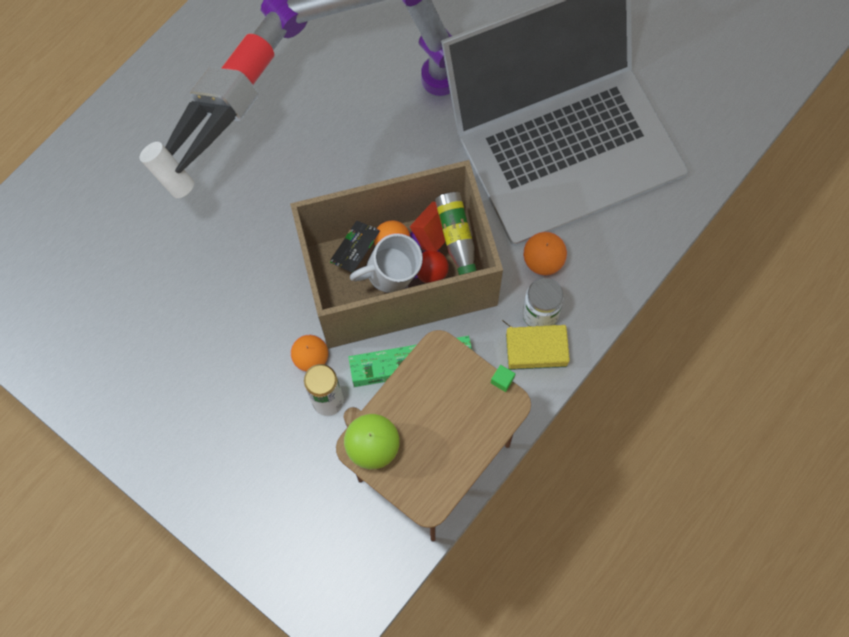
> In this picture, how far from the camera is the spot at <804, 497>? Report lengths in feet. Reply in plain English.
It's 8.4 ft away.
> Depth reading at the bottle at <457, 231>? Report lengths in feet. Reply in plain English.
The camera is 6.0 ft from the bottle at <457, 231>.
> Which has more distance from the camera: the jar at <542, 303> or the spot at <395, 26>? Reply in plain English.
The spot at <395, 26> is deeper.
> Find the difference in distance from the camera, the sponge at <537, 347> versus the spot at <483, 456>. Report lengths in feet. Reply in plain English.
Looks like 1.0 ft.
